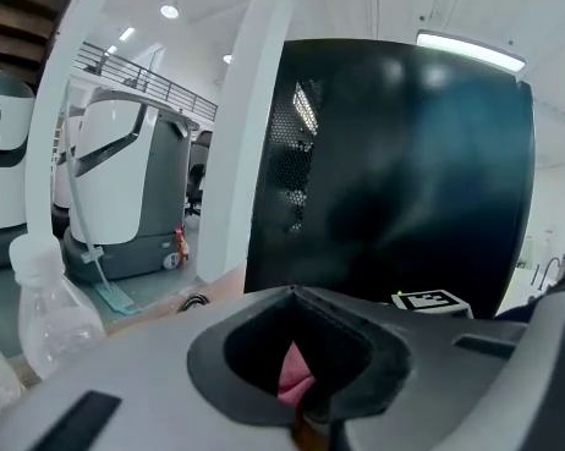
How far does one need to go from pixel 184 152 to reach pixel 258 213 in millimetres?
1117

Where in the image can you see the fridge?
[407, 171]

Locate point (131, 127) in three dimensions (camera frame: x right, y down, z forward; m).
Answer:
(-0.819, -0.491, 0.744)

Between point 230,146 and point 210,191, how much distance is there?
0.981ft

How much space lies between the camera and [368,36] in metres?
1.35

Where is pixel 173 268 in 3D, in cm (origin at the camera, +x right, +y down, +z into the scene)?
(-76.5, 31.8, 120.8)

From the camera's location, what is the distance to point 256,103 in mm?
902

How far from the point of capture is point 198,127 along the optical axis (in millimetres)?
1118

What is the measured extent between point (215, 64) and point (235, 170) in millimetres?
7659

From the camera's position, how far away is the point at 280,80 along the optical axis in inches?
8.09

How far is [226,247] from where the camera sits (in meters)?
1.08

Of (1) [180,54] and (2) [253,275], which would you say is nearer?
(2) [253,275]

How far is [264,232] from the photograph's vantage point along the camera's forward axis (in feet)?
0.84

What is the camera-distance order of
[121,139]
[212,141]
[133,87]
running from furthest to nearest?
[133,87]
[212,141]
[121,139]

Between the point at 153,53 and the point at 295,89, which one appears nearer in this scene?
the point at 295,89

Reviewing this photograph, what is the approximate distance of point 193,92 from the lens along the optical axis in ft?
17.72

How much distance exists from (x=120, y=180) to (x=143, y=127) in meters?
0.32

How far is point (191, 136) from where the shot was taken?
3.539 ft
